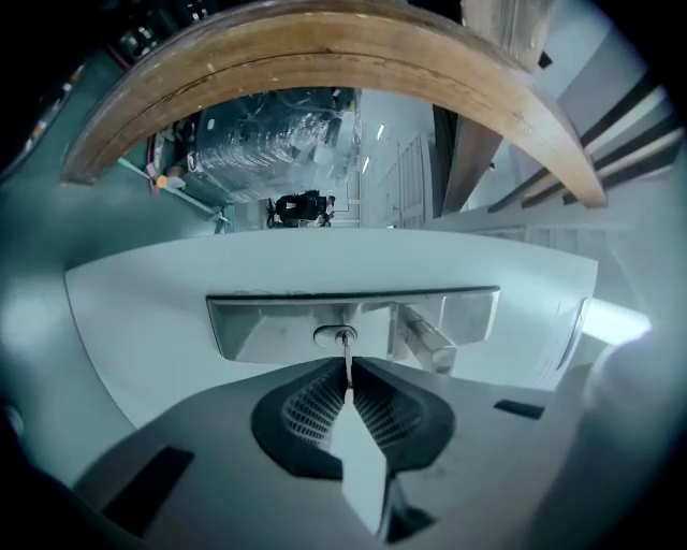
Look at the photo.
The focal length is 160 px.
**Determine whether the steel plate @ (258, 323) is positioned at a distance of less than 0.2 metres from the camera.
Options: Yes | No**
Yes

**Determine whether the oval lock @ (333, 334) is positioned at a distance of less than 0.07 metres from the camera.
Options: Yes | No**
No

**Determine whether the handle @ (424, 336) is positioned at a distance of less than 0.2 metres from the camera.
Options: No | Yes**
Yes

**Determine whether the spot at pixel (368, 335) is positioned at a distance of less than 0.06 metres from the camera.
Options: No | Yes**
No

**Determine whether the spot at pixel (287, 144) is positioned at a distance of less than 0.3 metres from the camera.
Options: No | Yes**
No

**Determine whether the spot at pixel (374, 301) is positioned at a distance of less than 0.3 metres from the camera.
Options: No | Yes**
Yes

